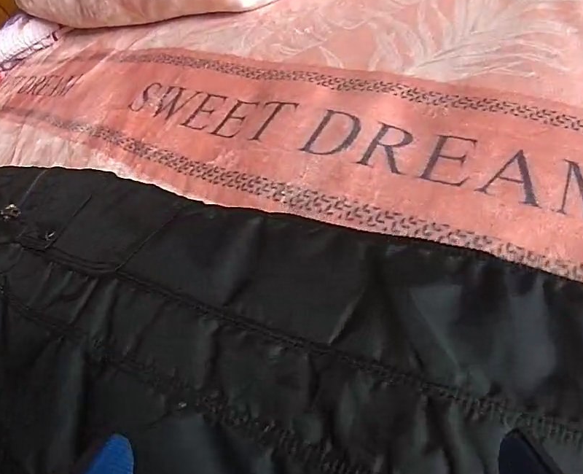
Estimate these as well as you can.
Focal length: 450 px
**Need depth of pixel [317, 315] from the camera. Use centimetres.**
The camera is 18.8cm from pixel [317, 315].

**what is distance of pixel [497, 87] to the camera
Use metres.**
0.268m or so.

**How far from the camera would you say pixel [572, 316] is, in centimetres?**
Approximately 15.4cm.

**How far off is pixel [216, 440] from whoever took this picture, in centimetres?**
It's roughly 17.0cm from the lens.

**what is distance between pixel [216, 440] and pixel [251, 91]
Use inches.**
Close to 10.7in.

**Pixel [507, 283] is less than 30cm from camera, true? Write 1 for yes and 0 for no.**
1

